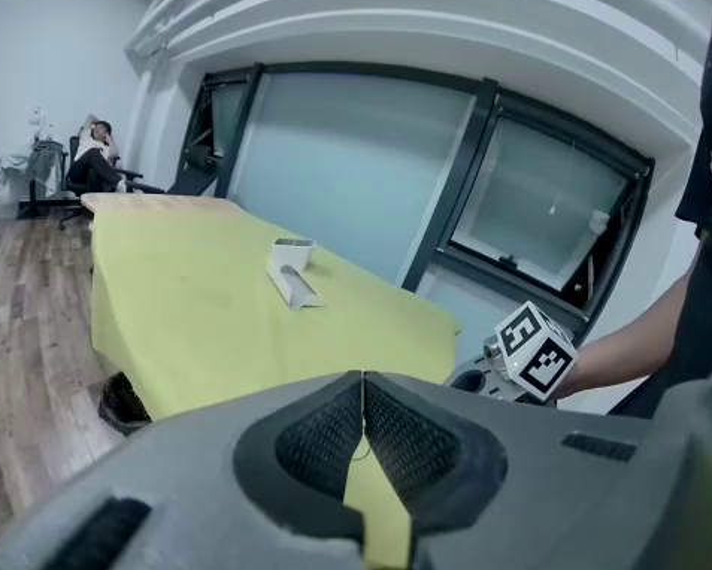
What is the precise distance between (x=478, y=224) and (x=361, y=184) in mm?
707

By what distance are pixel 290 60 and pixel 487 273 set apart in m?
1.898

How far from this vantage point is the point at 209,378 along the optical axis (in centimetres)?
27.2

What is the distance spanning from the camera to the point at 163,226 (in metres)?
0.599

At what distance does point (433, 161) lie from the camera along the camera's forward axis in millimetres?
1015

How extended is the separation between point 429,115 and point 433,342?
1.118 metres

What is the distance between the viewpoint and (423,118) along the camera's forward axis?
97.3 cm

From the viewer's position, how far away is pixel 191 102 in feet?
5.112

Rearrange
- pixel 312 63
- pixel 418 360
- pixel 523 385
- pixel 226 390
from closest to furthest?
1. pixel 523 385
2. pixel 226 390
3. pixel 418 360
4. pixel 312 63

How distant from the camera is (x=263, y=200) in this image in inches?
61.61

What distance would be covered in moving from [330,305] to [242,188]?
63.69 inches

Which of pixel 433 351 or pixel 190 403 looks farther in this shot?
pixel 433 351

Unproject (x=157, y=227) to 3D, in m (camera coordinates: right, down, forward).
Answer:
(-0.637, -0.169, 0.569)

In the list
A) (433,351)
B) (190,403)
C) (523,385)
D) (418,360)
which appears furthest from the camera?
(433,351)

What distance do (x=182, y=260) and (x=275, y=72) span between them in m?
1.756

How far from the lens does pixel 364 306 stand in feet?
2.086

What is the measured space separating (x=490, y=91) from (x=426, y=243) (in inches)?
31.71

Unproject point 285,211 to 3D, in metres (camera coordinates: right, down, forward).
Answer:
(-0.496, -0.515, 1.488)

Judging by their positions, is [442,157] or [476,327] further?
[476,327]

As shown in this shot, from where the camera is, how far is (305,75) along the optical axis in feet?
3.889

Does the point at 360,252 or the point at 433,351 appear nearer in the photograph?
the point at 433,351

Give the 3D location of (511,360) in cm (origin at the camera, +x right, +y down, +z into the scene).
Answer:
(17.0, 8.7, 21.6)

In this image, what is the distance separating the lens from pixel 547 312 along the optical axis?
0.886m
